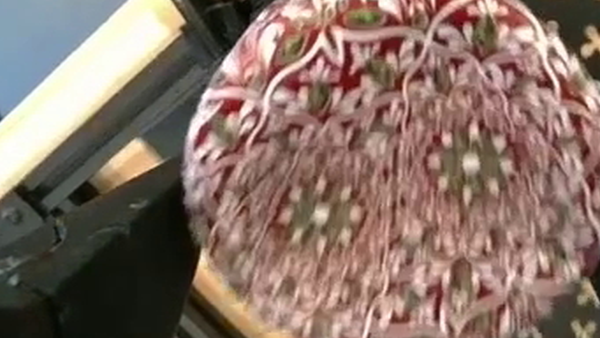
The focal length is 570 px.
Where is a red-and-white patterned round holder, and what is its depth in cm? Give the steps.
Position in the image: (402, 154)
Edges: (262, 14), (540, 320)
Span in the image = sqrt((540 - 262)^2 + (320 - 14)^2) = 413 px
True span: about 6.3 cm
Distance = focal length * true span / span in the image = 570 * 6.3 / 413 = 8.7 cm
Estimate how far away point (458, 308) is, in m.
0.088
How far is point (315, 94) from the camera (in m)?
0.083
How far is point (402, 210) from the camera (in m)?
0.087
